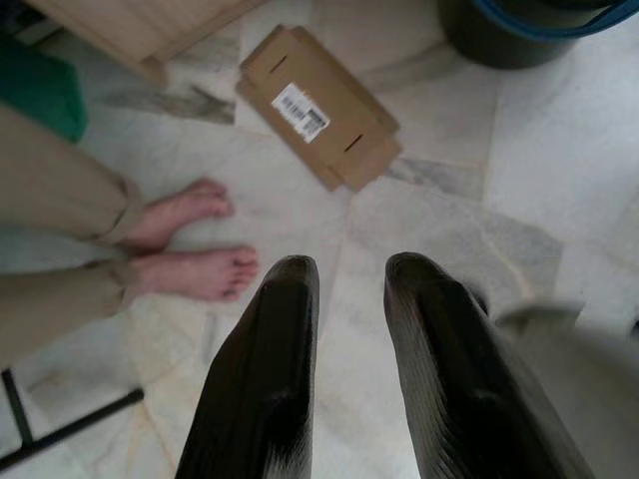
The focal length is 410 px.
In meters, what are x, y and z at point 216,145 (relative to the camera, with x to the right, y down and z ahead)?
(-0.189, -0.163, 0.720)

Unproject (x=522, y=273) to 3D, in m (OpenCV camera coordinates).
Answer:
(0.299, 0.057, 0.594)

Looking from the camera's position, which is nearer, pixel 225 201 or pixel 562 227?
pixel 562 227

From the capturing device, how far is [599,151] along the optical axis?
587 mm

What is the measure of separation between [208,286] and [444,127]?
0.465 m

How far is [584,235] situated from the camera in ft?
1.907

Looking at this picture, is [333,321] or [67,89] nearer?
[333,321]

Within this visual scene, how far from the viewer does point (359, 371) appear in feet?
2.086

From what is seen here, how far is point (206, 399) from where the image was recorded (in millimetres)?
61

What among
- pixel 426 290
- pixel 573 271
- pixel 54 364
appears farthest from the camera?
pixel 54 364

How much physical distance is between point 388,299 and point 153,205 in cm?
64.8

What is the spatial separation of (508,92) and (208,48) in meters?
0.521

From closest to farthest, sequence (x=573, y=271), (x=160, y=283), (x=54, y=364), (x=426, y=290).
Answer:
(x=426, y=290), (x=573, y=271), (x=160, y=283), (x=54, y=364)

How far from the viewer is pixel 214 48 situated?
72.4cm

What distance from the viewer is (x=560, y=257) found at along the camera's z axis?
1.919 feet

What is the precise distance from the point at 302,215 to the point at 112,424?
54.5 centimetres

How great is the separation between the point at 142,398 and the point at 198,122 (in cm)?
52.2

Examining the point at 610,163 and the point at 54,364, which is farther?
the point at 54,364

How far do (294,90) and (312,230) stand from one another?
9.20 inches

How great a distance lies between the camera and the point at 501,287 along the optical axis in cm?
59.8

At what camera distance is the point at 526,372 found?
62 mm

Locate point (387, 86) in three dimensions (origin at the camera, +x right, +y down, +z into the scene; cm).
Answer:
(10.7, -24.2, 64.8)

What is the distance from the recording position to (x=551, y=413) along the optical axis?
0.058 metres
